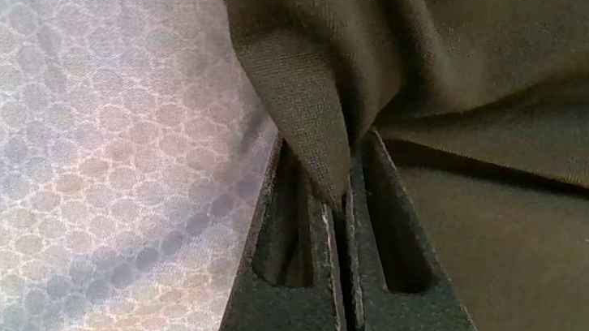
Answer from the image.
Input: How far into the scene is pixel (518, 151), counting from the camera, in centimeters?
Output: I'd say 12.8cm.
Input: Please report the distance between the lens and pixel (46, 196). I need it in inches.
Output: Pixel (46, 196) sits about 5.1in away.
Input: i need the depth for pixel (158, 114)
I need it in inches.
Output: 4.8in or so.
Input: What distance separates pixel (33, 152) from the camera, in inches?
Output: 5.0in, roughly.
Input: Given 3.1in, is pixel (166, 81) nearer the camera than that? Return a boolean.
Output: false
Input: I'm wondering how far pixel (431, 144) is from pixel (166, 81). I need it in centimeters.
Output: It comes to 6.4cm.
